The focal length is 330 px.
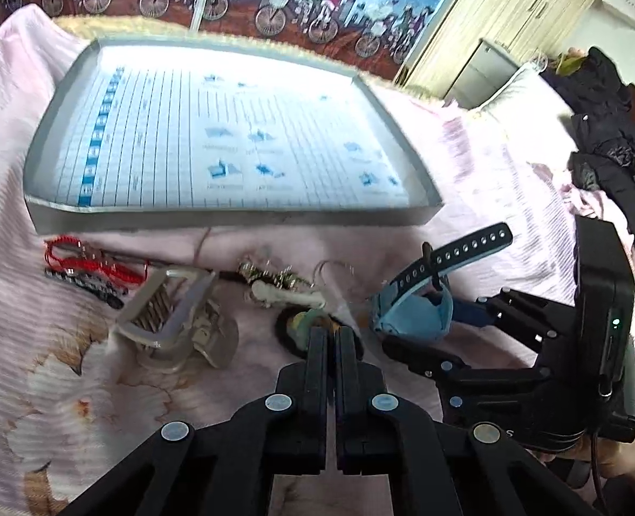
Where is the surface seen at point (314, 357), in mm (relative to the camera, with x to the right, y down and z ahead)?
(-1, 31, 100)

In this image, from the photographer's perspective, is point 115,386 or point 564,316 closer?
point 115,386

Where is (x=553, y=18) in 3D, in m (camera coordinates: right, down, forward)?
(1.031, -1.049, 0.877)

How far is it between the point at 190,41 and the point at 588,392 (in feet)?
1.50

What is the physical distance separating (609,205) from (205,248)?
2.834 feet

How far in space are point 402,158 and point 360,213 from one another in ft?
0.44

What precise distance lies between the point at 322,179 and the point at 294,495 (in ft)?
0.82

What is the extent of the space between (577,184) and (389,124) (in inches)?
26.25

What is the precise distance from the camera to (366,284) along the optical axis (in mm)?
254

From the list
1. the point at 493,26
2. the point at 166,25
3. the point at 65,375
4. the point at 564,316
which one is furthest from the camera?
the point at 493,26

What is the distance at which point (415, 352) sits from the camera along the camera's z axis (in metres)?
0.18

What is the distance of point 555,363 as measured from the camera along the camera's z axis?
0.14 m

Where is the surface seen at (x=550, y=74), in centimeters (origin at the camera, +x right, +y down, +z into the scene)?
(81.3, -64.3, 81.4)

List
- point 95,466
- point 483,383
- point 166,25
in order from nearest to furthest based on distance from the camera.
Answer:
point 95,466
point 483,383
point 166,25

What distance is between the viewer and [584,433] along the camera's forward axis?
0.11 meters

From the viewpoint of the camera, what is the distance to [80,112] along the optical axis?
0.725ft

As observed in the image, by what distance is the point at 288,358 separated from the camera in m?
0.17

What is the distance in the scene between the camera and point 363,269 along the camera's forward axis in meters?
0.26

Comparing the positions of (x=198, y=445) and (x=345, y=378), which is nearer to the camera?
(x=198, y=445)

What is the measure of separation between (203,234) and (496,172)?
45.5 centimetres

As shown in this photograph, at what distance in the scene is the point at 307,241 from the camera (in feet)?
0.83

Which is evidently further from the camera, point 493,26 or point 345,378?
point 493,26

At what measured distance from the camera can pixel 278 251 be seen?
235mm
